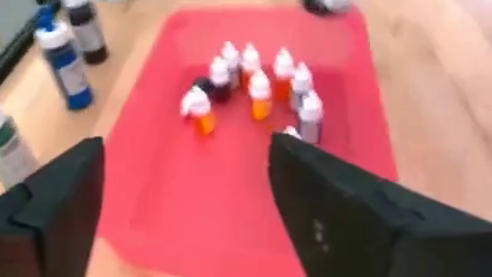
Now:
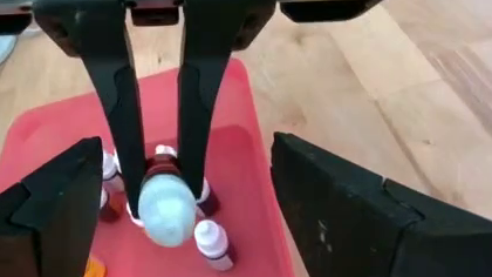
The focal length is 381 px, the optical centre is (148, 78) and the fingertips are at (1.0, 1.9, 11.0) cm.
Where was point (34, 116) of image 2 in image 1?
[187, 15]
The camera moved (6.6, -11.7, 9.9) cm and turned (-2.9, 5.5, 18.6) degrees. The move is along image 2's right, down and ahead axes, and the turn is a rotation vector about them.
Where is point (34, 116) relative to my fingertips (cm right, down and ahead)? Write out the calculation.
Match in image 1: (187, 15)
Lens distortion: small
Corrected for the turn = (187, 15) rotated by (2.9, -5.5, -18.6) degrees = (126, -8)
Parallax in y = -8 - 116 = -124 px
Pixels from centre = -8 - 78 = -86 px
Depth = (focal length * move down - pixels from centre * move ahead) / parallax = (381 * (-11.7) - (-86) * 9.9) / (-124) = (-4457.7 - (-851.4)) / (-124) = -3606.3 / (-124) = 29.1 cm
Right of the camera = (x - centre x) * depth / focal length = (34 - 148) * 29.1 / 381 = -8.7 cm
Down from the camera = (y - centre y) * depth / focal length = (116 - 78) * 29.1 / 381 = 2.9 cm
Offset = (right, down, depth) - fingertips = (-8.7, 2.9, 29.1) - (1.0, 1.9, 11.0) = (-9.7, 1.0, 18.1) cm
Between the fingers? no
